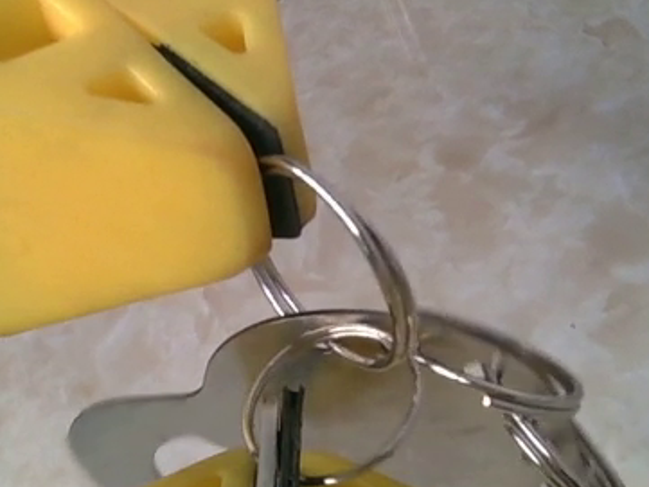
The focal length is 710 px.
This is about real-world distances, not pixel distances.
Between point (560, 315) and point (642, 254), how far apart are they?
57mm

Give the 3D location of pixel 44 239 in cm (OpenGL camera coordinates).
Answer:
(-2.8, 0.0, -6.9)

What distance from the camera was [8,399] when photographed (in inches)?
20.76

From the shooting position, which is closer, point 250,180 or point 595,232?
point 250,180

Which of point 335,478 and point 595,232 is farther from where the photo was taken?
point 595,232

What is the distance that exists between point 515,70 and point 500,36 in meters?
0.049

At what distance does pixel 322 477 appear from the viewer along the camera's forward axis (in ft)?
0.272

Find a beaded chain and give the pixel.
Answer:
(579, 477)

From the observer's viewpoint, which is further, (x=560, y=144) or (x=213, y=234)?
(x=560, y=144)

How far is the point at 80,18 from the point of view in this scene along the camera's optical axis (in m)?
0.069

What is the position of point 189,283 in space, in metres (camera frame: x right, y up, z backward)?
(-0.014, -0.004, -0.073)

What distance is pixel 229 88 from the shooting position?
2.63 inches

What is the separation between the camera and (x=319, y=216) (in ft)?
1.710

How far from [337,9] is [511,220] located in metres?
0.348

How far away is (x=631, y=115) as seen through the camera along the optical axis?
464 millimetres

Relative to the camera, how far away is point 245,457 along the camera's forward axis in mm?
88

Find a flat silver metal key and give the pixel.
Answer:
[157, 416]

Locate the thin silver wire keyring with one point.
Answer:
(382,256)

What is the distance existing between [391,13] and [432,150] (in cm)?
20.3

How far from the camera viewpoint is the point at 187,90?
6.6 centimetres
